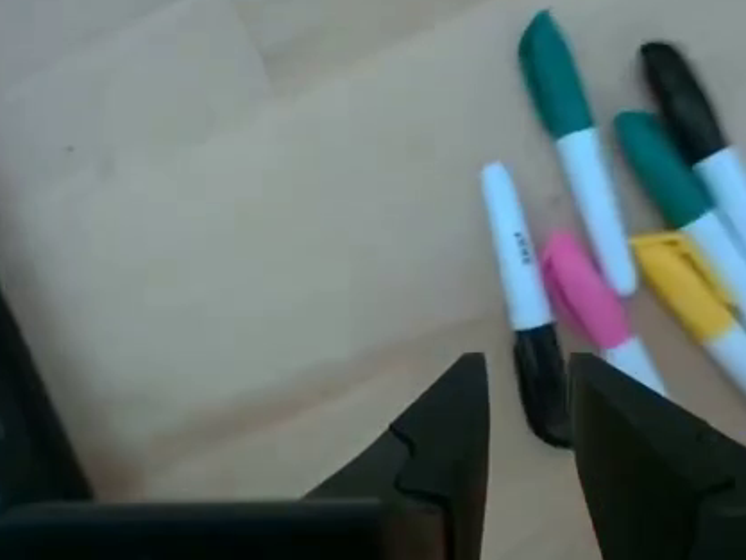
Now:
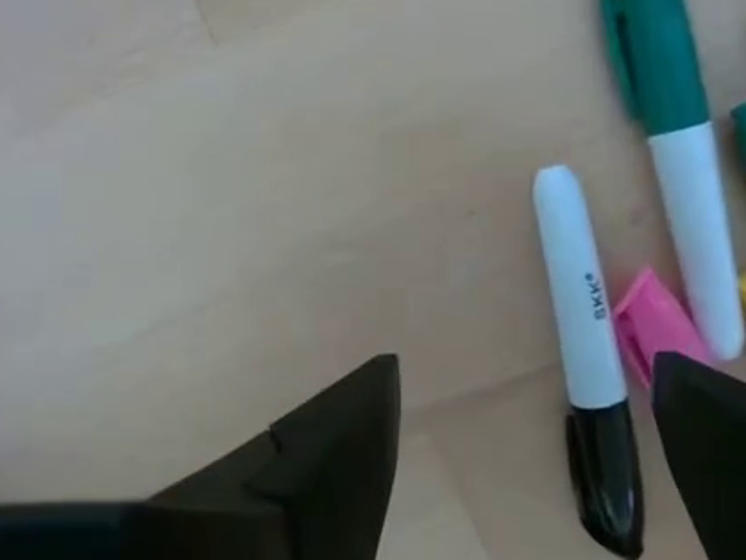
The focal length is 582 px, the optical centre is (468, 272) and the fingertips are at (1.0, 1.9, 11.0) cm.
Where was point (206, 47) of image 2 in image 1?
[274, 101]
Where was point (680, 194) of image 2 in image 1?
[579, 176]
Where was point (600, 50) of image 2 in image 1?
[524, 90]
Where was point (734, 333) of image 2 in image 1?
[628, 276]
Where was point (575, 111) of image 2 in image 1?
[507, 128]
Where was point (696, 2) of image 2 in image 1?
[584, 53]
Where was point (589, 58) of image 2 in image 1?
[517, 95]
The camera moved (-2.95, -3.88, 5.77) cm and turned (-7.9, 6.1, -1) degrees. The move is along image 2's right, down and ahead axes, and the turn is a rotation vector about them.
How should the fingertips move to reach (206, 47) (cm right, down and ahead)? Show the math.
In image 1: (274, 101)
Lens distortion: small
Corrected for the turn = (274, 101) rotated by (7.9, -6.1, 1) degrees = (193, -5)
Shift in y = -5 - 47 = -52 px
Pixels from centre = -5 - 272 = -277 px
Depth = (focal length * move down - pixels from centre * move ahead) / shift = (582 * (-3.88) - (-277) * 5.77) / (-52) = (-2258.16 - (-1598.29)) / (-52) = -659.87 / (-52) = 12.7 cm
Right of the camera = (x - centre x) * depth / focal length = (206 - 468) * 12.7 / 582 = -5.7 cm
Down from the camera = (y - centre y) * depth / focal length = (47 - 272) * 12.7 / 582 = -4.9 cm
Offset = (right, down, depth) - fingertips = (-5.7, -4.9, 12.7) - (1.0, 1.9, 11.0) = (-6.7, -6.8, 1.7) cm
Would closing now pinch that exact spot? no
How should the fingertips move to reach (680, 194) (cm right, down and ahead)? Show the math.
In image 1: (579, 176)
Lens distortion: small
Corrected for the turn = (579, 176) rotated by (7.9, -6.1, 1) degrees = (521, 95)
Shift in x = 521 - 680 = -159 px
Pixels from centre = 521 - 468 = 53 px
Depth = (focal length * move right - pixels from centre * move ahead) / shift = (582 * (-2.95) - 53 * 5.77) / (-159) = (-1716.9 - 305.81) / (-159) = -2022.71 / (-159) = 12.7 cm
Right of the camera = (x - centre x) * depth / focal length = (680 - 468) * 12.7 / 582 = 4.6 cm
Down from the camera = (y - centre y) * depth / focal length = (194 - 272) * 12.7 / 582 = -1.7 cm
Offset = (right, down, depth) - fingertips = (4.6, -1.7, 12.7) - (1.0, 1.9, 11.0) = (3.6, -3.6, 1.7) cm
Would closing now pinch that exact spot? no
